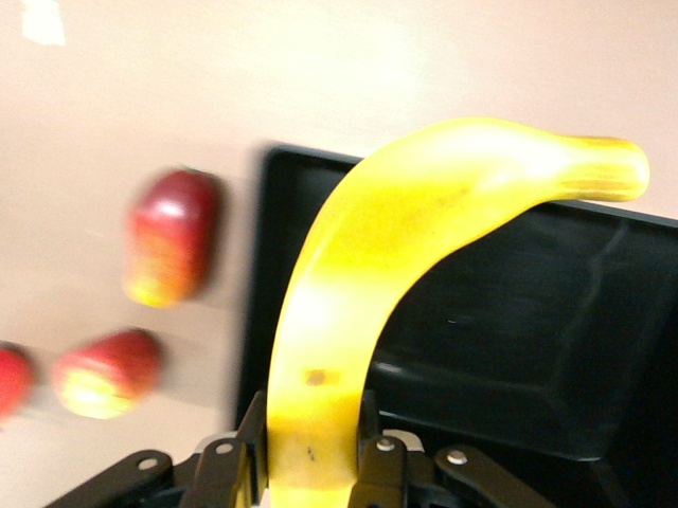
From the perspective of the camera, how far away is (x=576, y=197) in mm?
116

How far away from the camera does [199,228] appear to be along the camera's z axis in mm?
301

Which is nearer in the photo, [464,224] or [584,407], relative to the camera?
[464,224]

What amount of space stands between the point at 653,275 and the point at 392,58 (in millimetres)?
255

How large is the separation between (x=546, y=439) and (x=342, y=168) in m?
0.30

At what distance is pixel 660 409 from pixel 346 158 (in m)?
0.31

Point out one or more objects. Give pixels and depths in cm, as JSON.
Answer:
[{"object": "banana", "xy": [350, 318], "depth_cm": 11.8}]

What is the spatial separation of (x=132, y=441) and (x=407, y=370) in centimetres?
30.6

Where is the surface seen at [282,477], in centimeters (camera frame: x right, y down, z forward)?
(-1.9, 7.0, 13.1)

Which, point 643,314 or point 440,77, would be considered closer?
point 440,77

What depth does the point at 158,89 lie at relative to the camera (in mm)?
321

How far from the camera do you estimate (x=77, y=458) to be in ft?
1.49

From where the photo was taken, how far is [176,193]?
292mm

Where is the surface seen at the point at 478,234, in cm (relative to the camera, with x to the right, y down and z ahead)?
(3.8, -0.7, 11.5)

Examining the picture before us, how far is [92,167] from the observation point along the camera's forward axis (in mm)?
347

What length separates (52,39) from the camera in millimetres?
320

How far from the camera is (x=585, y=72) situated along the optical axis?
0.909 ft

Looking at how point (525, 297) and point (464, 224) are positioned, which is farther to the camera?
point (525, 297)
